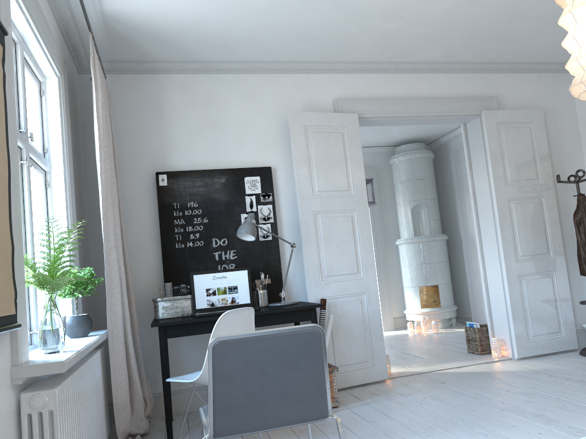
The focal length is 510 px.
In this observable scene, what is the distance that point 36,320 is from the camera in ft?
8.24

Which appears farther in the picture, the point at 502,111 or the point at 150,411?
the point at 502,111

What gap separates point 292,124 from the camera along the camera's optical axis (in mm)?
4255

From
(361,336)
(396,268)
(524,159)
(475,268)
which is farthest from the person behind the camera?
(396,268)

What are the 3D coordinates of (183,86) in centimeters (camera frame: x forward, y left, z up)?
(426, 91, 119)

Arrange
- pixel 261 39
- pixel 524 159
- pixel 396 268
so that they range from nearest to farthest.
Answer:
pixel 261 39 < pixel 524 159 < pixel 396 268

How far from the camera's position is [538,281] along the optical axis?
4.75 meters

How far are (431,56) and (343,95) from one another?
881mm

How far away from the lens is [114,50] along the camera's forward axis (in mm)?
3870

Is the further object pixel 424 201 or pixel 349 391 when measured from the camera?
pixel 424 201

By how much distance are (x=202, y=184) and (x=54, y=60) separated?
1.46 meters

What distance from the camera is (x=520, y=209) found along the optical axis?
15.7 ft

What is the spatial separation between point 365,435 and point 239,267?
1698mm

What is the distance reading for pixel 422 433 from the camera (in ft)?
9.57

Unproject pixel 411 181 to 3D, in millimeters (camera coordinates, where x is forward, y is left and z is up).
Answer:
(7439, -1741, 695)

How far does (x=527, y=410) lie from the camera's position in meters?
3.14

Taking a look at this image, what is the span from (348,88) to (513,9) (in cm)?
145

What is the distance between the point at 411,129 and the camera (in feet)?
23.1

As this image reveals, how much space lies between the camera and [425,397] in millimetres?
3680

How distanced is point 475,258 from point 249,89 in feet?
14.3

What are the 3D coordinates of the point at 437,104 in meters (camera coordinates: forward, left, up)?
(4.76, -1.36, 1.17)

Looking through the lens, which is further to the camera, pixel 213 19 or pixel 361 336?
pixel 361 336

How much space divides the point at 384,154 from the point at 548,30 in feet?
12.3
